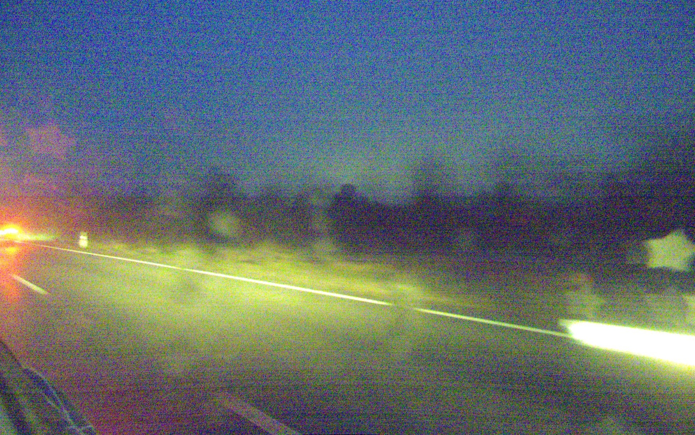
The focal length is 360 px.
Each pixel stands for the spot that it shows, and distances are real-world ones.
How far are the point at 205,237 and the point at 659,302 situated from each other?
18.8 metres

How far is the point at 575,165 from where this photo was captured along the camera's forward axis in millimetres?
9532

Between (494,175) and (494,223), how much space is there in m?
2.60

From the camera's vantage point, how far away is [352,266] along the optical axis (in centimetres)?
1059

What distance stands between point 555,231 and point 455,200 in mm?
3531

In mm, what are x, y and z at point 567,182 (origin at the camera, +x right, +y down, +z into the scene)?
(6136, -891, 9828)

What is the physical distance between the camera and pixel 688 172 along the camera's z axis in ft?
28.8

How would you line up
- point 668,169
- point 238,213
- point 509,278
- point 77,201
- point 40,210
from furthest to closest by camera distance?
point 40,210
point 77,201
point 238,213
point 668,169
point 509,278

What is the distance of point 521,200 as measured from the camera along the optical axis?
1123cm

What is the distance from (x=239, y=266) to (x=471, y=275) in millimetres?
7312

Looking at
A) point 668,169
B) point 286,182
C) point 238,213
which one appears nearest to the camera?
point 668,169

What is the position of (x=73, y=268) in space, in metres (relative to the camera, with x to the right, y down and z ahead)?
(-9.12, 1.74, 12.27)

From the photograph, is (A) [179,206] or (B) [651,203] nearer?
(B) [651,203]

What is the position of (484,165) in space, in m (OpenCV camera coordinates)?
(4.97, -1.71, 12.59)

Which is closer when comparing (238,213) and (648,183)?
(648,183)

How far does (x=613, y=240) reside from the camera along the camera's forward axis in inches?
352

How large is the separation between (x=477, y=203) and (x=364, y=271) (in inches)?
161

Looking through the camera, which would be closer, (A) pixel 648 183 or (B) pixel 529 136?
(A) pixel 648 183

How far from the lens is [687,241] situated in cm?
797

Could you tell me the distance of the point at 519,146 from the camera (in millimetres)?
12060

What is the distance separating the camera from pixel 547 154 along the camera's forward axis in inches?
451

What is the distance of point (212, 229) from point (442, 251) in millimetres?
13504

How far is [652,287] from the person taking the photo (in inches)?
255
